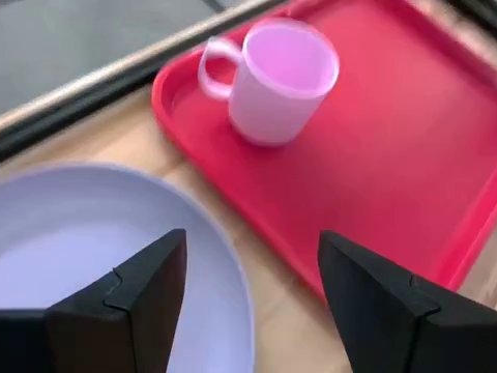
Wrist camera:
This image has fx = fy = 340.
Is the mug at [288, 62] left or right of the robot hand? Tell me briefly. Looks like right.
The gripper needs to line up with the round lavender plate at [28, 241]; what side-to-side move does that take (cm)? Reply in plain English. Roughly 17.0 cm to the left for the round lavender plate.
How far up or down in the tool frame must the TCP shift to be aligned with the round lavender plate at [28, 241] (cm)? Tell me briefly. Move 7.5 cm down.
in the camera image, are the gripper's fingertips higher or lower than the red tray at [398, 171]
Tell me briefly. In the camera image, the gripper's fingertips appear lower than the red tray at [398, 171].
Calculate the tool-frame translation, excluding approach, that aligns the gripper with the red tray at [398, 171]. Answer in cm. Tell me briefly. Go 18.4 cm to the right and 5.4 cm down.
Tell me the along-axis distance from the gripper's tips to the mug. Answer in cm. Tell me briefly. 25.2 cm forward.
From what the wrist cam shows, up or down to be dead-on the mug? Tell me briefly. Up in the wrist-cam view.
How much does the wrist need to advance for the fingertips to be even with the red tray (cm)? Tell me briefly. It's 26.8 cm.
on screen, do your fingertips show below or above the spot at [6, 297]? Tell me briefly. In the image, the fingertips are above the spot at [6, 297].
